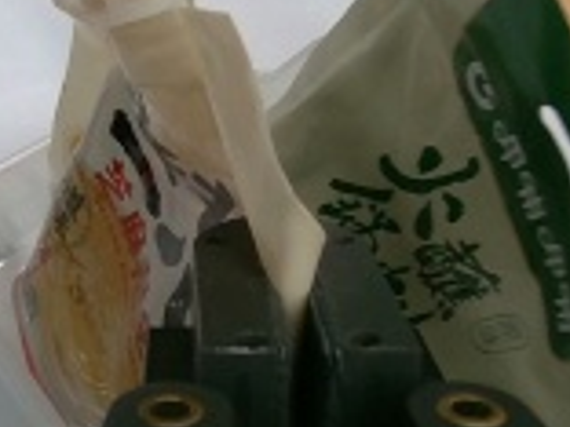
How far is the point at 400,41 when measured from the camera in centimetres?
19.6

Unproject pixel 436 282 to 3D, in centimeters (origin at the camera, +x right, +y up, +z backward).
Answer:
(3.8, -1.8, -20.7)

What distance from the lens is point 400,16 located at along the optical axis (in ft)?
0.638

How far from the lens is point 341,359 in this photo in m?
0.077

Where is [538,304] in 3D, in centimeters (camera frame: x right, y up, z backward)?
(5.5, -2.0, -18.1)

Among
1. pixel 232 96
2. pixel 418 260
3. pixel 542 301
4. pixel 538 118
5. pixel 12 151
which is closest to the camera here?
pixel 232 96

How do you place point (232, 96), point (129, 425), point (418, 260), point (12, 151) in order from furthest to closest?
point (12, 151) → point (418, 260) → point (232, 96) → point (129, 425)

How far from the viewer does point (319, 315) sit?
3.36 inches

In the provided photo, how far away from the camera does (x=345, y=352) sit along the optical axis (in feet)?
0.252

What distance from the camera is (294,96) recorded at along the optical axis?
0.219 meters

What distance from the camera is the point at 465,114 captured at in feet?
0.621

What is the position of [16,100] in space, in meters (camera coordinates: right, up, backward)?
(-0.093, 0.039, -0.268)

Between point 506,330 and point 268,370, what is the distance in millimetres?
127

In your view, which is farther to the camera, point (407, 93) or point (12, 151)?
point (12, 151)

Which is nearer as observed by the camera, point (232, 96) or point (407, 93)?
point (232, 96)

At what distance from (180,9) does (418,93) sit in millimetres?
113

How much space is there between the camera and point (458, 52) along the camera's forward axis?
0.181 meters

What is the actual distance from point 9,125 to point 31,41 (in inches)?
1.30

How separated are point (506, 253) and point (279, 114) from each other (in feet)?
0.234

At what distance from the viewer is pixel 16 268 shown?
0.254m

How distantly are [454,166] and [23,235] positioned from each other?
14.3 cm

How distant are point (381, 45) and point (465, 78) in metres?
0.026

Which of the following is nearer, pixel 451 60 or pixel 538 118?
pixel 538 118
